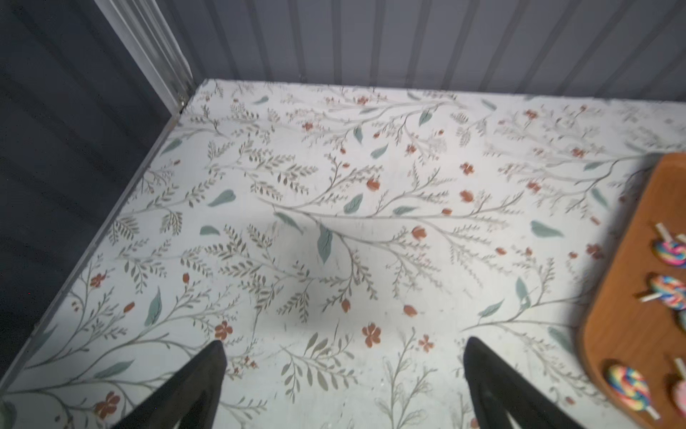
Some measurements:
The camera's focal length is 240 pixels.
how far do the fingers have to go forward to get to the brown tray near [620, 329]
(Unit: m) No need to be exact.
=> 0.07 m
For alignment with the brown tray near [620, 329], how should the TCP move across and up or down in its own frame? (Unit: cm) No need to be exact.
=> right: 23 cm, down: 8 cm
